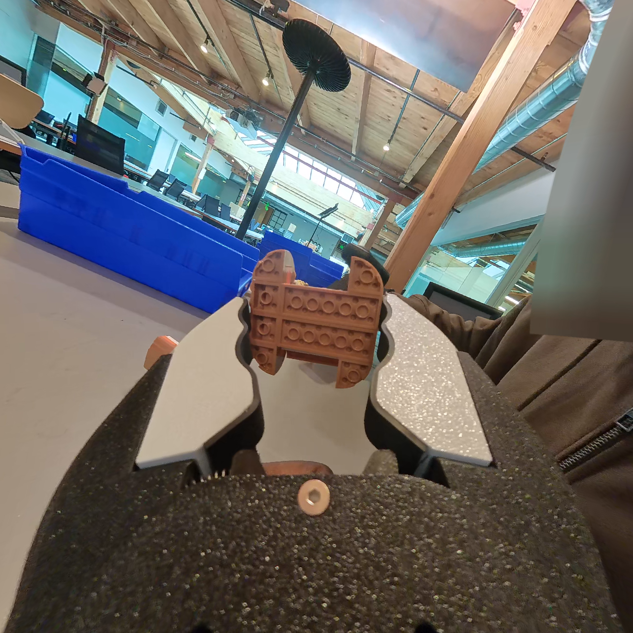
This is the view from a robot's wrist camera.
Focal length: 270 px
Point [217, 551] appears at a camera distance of 0.04 m.
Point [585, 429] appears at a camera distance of 0.21 m.
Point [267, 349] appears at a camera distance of 0.13 m.
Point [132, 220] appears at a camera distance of 0.34 m.
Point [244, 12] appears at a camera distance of 3.60 m.
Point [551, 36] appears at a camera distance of 1.50 m.
